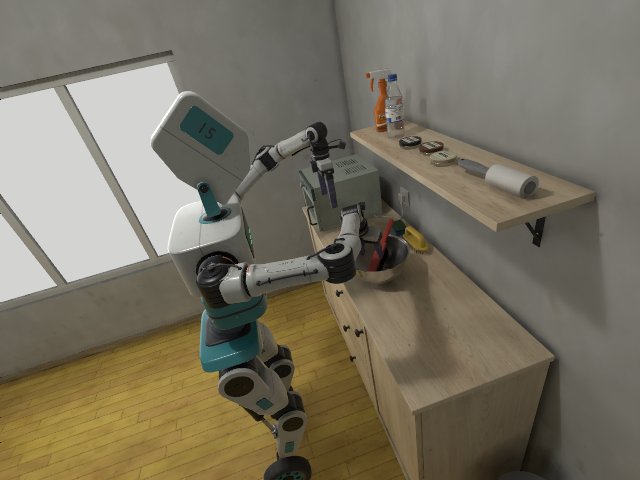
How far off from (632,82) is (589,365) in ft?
2.232

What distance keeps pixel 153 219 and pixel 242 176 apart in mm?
1500

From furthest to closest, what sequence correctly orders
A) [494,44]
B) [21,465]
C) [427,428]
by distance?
[21,465], [427,428], [494,44]

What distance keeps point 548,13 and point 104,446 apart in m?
2.596

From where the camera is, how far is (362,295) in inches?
52.08

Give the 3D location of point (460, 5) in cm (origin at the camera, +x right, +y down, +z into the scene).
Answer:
(39.1, -65.2, 93.5)

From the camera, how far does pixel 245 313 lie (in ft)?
3.468

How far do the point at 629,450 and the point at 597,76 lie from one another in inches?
34.80

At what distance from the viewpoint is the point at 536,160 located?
0.841m

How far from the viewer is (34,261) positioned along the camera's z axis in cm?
212.4

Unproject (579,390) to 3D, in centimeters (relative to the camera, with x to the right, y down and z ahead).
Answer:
(71.9, 41.7, 93.1)

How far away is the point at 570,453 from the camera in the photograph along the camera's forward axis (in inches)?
41.16

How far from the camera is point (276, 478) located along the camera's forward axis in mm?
1412

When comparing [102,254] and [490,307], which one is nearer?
[490,307]

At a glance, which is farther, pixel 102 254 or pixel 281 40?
pixel 102 254

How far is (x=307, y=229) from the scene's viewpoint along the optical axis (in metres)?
2.460

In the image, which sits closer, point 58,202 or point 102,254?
point 58,202

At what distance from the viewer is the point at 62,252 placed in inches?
84.33

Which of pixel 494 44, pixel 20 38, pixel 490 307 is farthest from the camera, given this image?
pixel 20 38

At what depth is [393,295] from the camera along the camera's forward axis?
4.236 feet

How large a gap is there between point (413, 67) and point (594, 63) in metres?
0.709

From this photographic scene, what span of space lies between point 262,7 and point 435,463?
2.167 m

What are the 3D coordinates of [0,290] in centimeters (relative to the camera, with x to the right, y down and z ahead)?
(-204.8, 32.4, 215.5)
